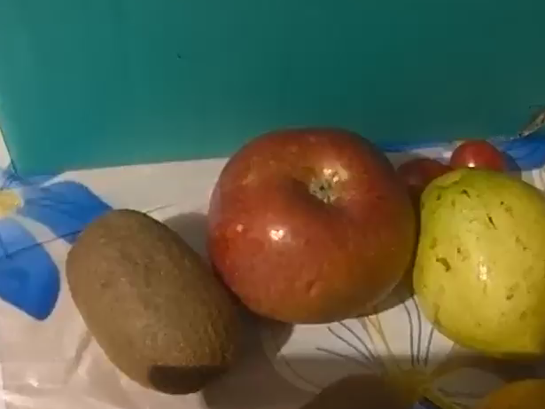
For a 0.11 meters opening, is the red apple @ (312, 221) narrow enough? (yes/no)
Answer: yes
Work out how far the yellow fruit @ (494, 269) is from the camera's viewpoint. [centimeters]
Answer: 18.9
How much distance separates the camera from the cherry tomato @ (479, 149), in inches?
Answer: 9.7
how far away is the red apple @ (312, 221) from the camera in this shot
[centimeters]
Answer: 19.4
